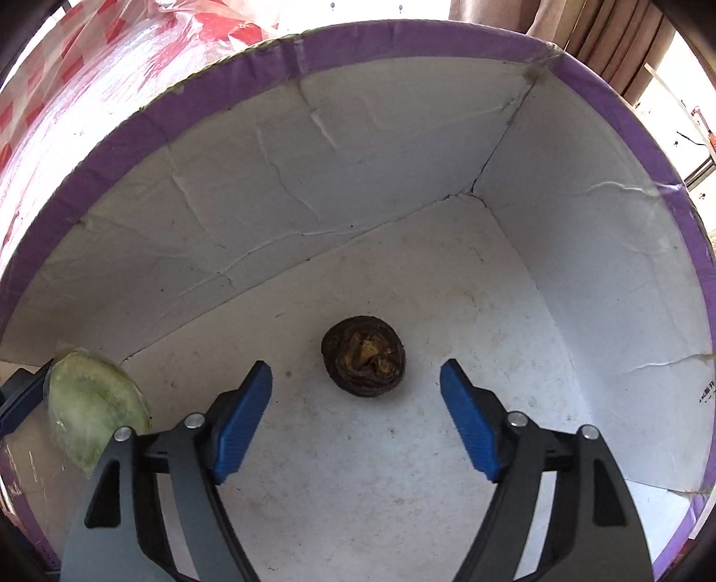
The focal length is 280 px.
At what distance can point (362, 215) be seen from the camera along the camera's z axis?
122mm

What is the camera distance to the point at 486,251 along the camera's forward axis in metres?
0.154

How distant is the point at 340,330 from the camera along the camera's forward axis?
121 mm

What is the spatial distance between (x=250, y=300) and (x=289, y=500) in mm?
117

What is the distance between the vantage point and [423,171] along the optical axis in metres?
0.108

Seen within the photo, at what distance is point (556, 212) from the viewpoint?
12.2 cm

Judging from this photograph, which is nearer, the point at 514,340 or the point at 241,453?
the point at 241,453

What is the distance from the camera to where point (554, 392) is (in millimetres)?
132

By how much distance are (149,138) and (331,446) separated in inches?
5.80

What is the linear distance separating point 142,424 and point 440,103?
18.4cm

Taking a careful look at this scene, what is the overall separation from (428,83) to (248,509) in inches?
8.40

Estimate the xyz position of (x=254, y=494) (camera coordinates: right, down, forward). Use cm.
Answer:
(-5.8, 11.4, 11.9)

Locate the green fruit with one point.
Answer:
[94, 412]

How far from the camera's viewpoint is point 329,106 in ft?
0.198

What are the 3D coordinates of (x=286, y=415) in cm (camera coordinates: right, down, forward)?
(-3.7, 6.4, 13.2)

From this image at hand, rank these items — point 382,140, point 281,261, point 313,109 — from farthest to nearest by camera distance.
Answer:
point 281,261 > point 382,140 > point 313,109

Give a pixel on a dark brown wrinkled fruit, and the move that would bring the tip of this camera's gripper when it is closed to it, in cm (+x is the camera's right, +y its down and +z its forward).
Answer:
(363, 367), offset (0.2, -0.5, -1.3)

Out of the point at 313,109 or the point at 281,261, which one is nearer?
the point at 313,109

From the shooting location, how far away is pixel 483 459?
0.199 feet
